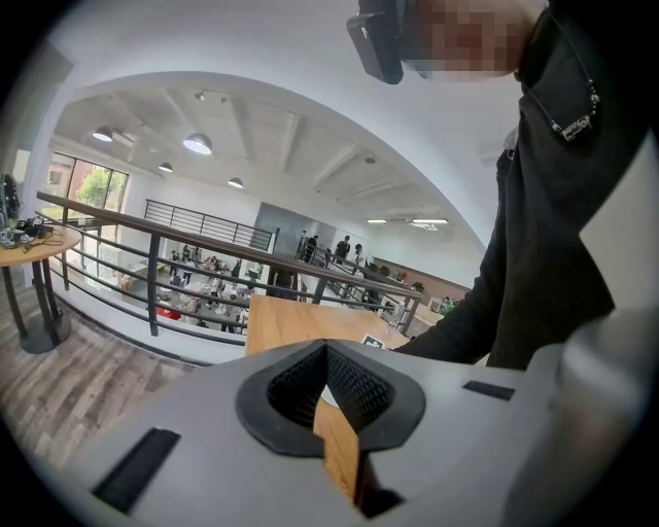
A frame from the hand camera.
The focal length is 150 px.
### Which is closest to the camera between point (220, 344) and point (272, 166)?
point (220, 344)

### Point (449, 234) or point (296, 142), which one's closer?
point (296, 142)

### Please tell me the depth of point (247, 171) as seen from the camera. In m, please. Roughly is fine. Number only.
4.5

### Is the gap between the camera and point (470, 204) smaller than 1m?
No

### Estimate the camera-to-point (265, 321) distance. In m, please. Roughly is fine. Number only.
0.7

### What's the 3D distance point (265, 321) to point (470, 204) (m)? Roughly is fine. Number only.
2.9

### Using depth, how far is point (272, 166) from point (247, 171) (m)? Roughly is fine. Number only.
0.9

